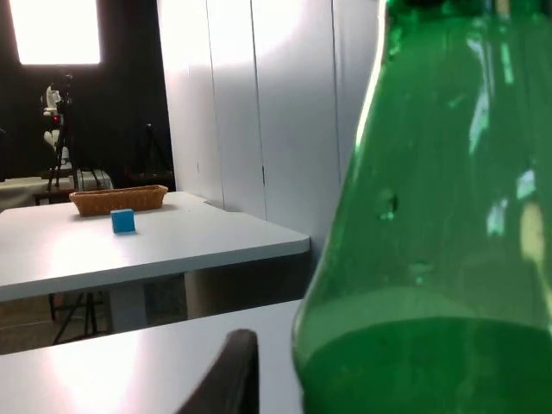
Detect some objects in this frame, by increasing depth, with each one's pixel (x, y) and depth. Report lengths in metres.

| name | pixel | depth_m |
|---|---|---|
| blue cube | [122, 220] | 1.343 |
| brown wicker basket | [95, 203] | 1.739 |
| white studio light panel | [48, 32] | 2.678 |
| black tripod | [147, 160] | 4.630 |

